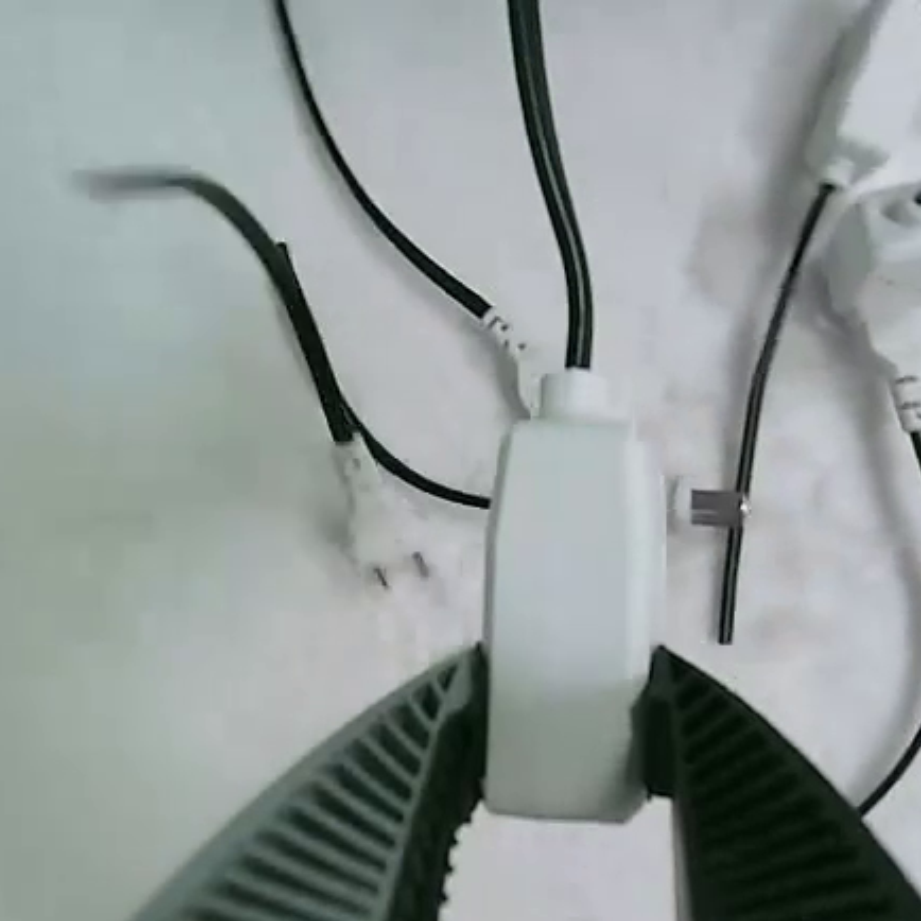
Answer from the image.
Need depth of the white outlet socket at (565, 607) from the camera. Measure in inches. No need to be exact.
5in.
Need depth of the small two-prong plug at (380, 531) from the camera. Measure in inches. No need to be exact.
11in.
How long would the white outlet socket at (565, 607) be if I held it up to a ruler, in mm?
60mm.
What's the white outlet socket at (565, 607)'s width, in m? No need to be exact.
0.02m.
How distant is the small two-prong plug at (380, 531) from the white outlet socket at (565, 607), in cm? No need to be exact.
17cm.
